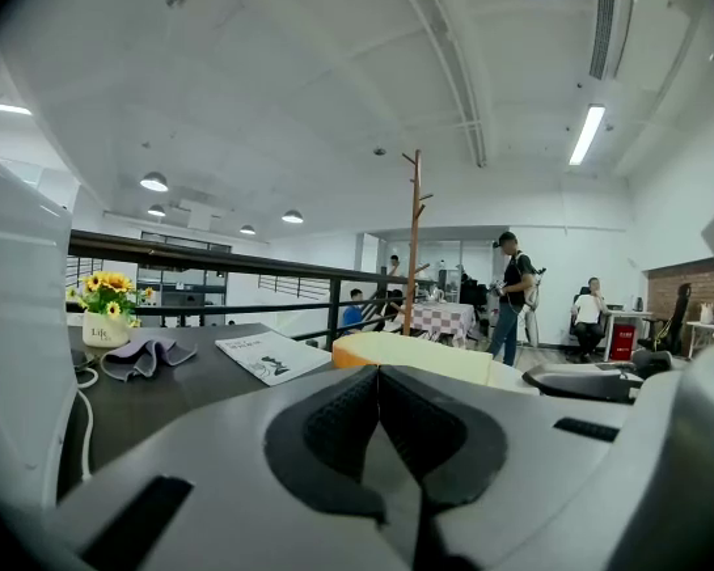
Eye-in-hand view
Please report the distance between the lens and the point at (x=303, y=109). ~2409 mm
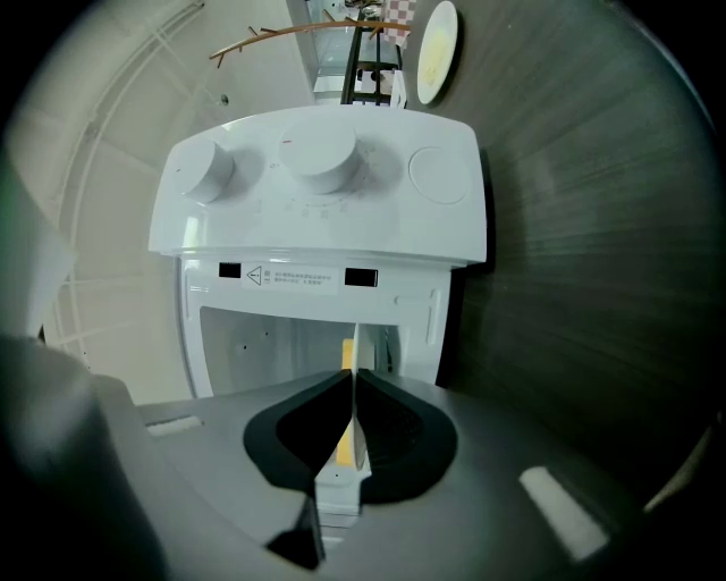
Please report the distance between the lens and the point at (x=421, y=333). ~120 mm
